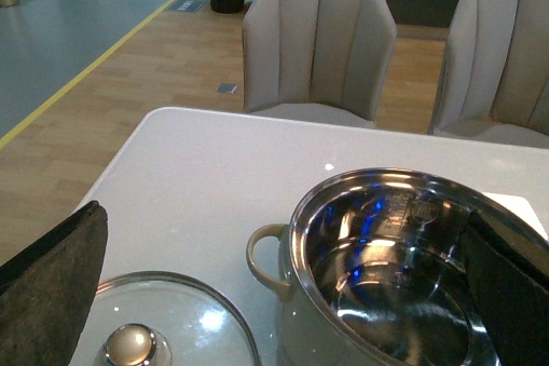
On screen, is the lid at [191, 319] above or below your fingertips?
below
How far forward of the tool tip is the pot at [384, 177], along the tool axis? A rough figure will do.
29cm
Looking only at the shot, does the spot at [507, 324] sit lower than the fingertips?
yes
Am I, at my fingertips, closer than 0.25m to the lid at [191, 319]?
no
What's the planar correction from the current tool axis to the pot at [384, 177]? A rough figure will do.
14cm to the right, 20cm down
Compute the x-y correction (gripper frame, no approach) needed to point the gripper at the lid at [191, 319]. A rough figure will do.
6cm to the left, 34cm down
